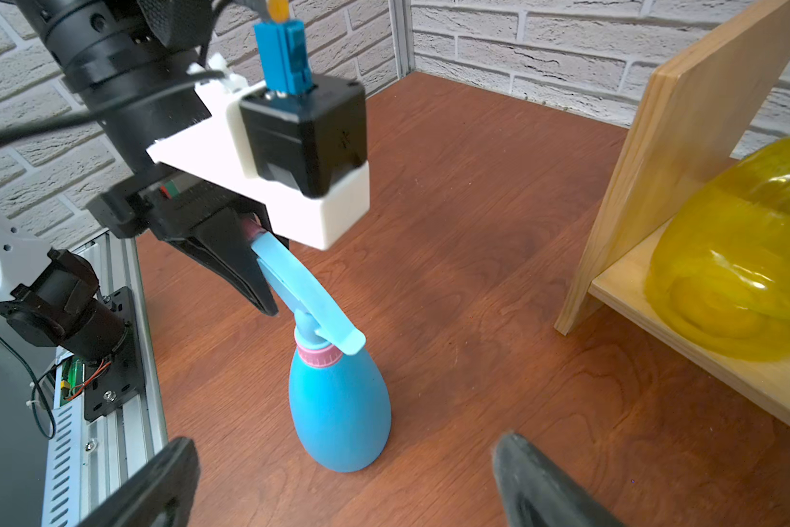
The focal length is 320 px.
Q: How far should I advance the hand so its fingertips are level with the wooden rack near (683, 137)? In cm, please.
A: Something like 15.1 centimetres.
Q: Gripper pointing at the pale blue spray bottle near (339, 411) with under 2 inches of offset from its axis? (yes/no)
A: No
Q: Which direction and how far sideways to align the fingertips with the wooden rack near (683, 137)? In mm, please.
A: Close to 205 millimetres right.
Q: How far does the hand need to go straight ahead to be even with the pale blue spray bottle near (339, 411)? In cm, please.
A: 10.5 centimetres or so.
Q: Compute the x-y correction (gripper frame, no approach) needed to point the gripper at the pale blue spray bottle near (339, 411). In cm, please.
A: Move 0.9 centimetres left and 10.4 centimetres down.
